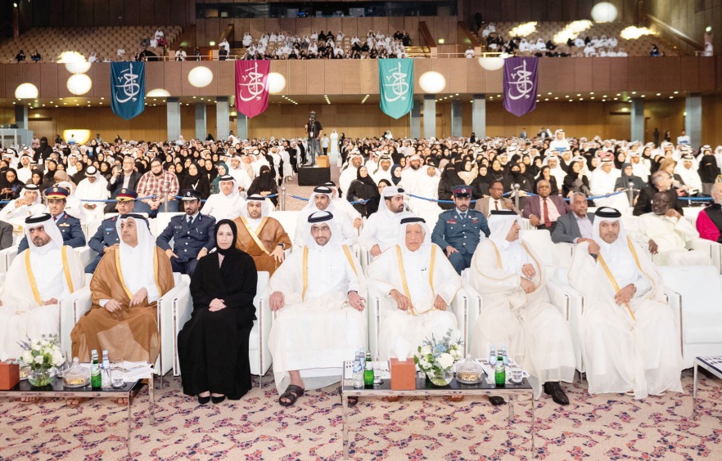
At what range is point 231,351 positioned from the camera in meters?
4.46

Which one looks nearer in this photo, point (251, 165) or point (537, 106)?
point (251, 165)

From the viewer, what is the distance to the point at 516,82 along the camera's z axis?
811 inches

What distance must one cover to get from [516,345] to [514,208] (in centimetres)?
479

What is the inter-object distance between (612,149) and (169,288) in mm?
14139

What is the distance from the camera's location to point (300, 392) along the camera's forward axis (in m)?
4.54

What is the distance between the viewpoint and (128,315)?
4.61 metres

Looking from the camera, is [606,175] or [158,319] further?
[606,175]

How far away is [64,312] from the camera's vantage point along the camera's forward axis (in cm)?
453

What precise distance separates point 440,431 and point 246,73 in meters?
17.5

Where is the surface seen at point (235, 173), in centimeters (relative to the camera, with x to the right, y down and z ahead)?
(-221, -100, 1195)

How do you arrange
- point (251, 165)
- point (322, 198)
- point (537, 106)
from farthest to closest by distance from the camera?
point (537, 106)
point (251, 165)
point (322, 198)

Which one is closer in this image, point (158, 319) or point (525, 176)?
point (158, 319)

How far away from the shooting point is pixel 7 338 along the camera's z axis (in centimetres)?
457

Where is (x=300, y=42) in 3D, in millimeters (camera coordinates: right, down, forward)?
(-2165, -6700, 23938)

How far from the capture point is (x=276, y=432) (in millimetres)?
3997

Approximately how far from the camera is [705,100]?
973 inches

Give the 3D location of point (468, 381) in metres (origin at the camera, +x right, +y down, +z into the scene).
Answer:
(0.56, 0.78, 3.60)

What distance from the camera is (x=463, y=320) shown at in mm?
4662

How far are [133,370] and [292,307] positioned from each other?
120 centimetres

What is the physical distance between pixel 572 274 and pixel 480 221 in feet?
4.13

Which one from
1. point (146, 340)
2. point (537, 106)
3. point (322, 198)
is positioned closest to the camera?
point (146, 340)

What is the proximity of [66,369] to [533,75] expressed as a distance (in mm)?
19005
